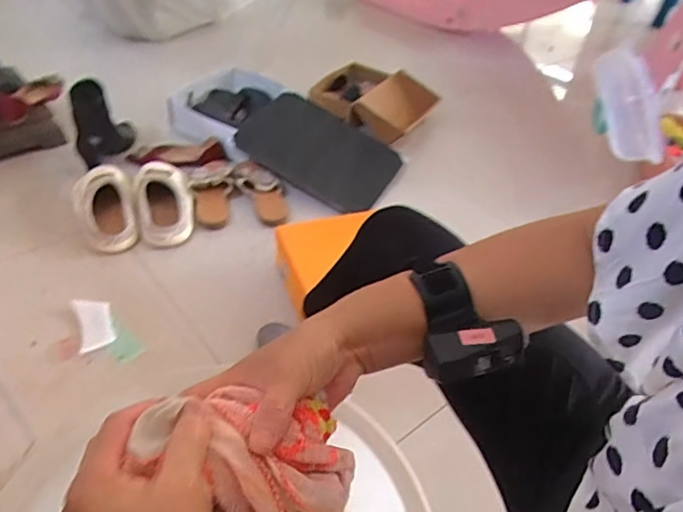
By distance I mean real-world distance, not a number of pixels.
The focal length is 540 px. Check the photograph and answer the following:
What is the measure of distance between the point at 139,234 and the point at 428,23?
5.366 ft

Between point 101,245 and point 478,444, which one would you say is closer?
point 478,444

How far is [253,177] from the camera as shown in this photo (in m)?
1.259

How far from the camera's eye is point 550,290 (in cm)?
39.6

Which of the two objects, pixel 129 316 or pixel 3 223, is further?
pixel 3 223

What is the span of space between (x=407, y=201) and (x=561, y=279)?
4.913ft

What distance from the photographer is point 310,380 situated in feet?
1.146

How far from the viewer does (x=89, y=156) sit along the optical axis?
1.245 metres

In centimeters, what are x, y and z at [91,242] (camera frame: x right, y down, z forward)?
(-49.9, -2.7, 108.3)

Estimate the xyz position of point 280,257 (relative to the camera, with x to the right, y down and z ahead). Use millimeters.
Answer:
(-118, 2, 1047)

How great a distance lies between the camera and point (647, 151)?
1.795 m

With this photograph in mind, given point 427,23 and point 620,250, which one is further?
point 427,23

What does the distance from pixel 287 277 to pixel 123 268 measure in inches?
13.09

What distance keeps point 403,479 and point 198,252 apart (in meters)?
0.643

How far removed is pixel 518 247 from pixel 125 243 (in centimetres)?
89.1

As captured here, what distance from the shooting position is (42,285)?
1.001 meters

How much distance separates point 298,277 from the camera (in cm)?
99.6

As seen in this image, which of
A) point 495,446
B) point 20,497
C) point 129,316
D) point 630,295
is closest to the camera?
point 630,295

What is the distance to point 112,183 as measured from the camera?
1.134 metres

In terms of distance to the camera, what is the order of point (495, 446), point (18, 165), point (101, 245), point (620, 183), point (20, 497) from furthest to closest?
point (620, 183), point (18, 165), point (101, 245), point (20, 497), point (495, 446)

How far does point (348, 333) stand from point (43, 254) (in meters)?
0.909

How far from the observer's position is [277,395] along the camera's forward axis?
1.081 feet

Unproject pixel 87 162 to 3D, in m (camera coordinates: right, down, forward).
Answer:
(-0.591, -0.217, 1.260)
